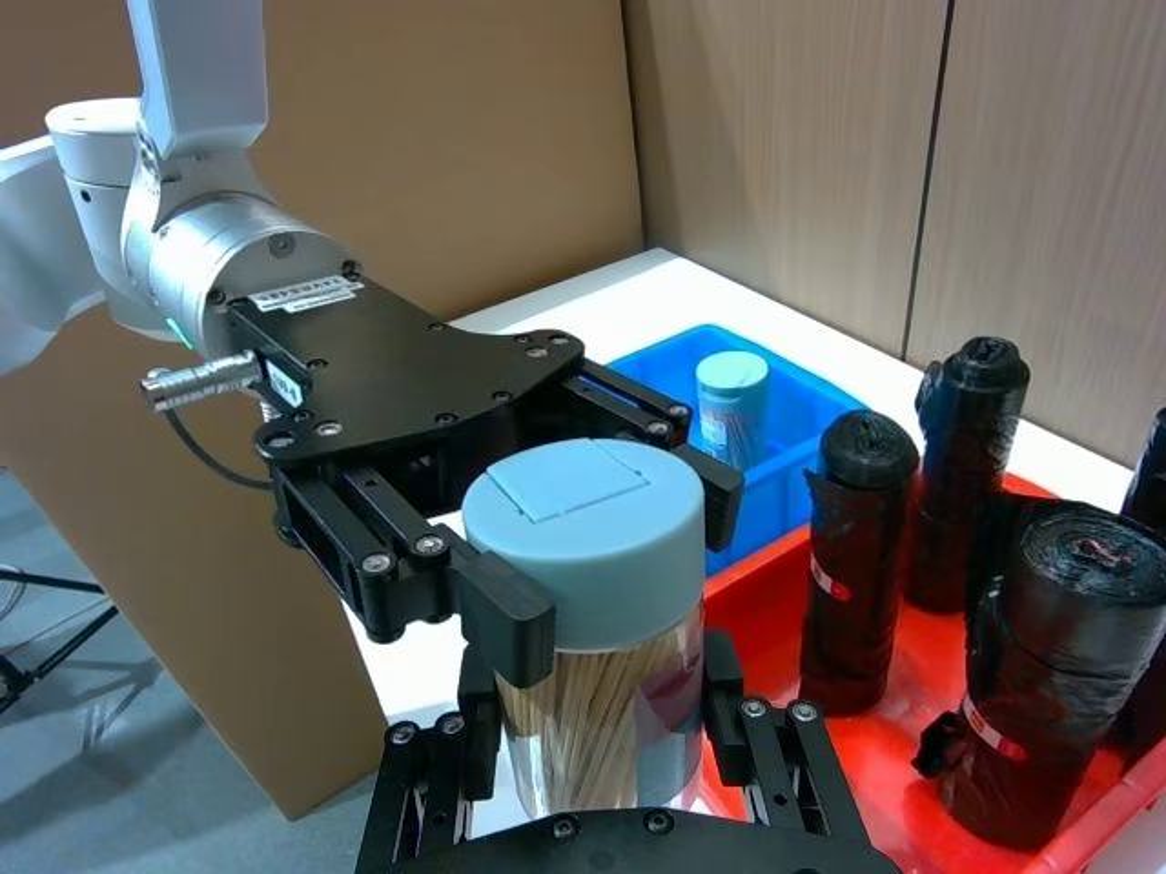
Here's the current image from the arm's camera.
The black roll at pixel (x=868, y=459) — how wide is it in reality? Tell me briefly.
Maybe 0.036 metres.
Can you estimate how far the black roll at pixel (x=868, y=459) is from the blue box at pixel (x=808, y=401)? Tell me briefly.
0.225 metres
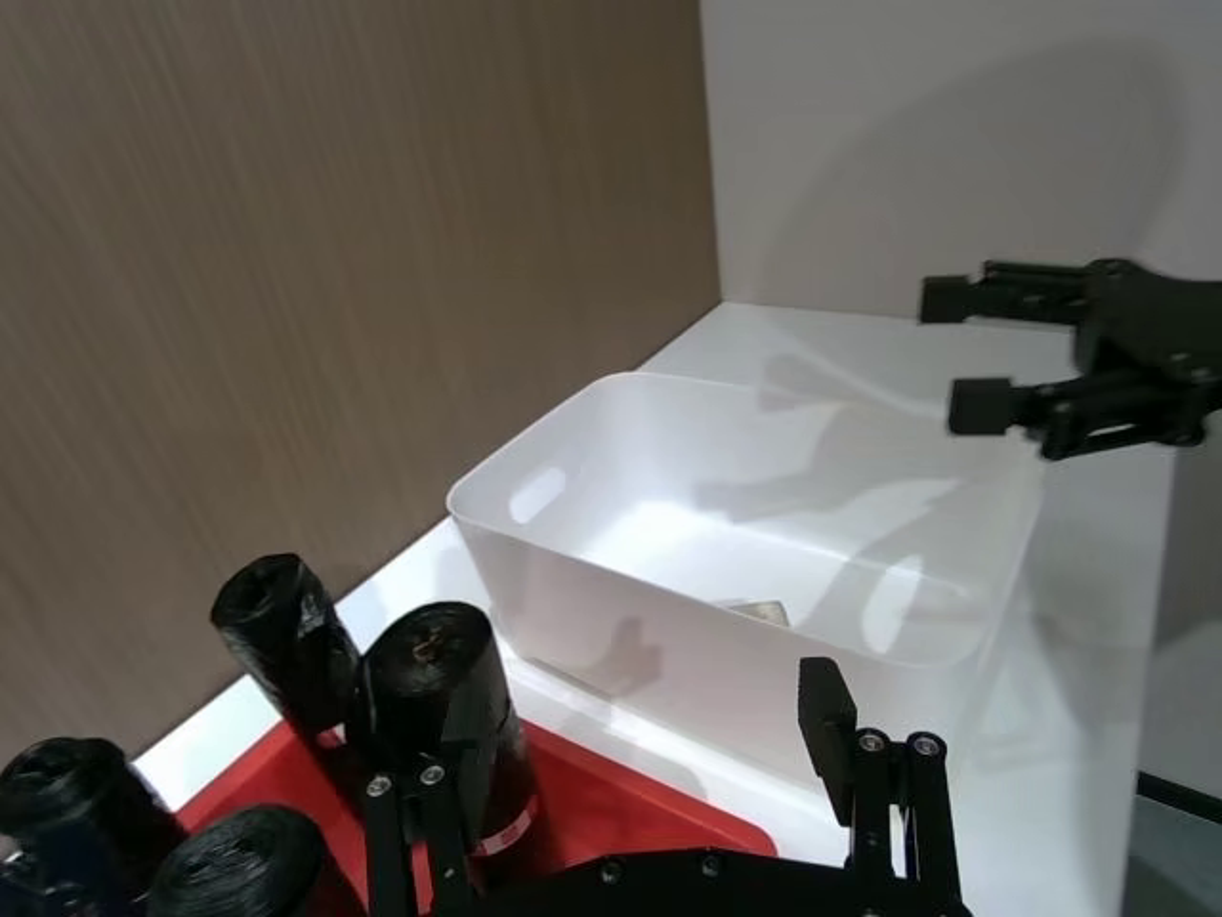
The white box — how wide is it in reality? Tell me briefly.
Maybe 0.292 metres.
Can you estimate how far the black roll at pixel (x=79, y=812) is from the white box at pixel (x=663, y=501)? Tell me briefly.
0.410 metres
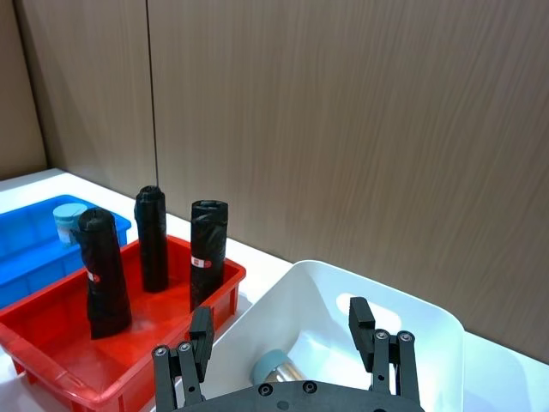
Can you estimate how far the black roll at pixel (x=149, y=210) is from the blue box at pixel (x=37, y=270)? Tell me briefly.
0.161 metres
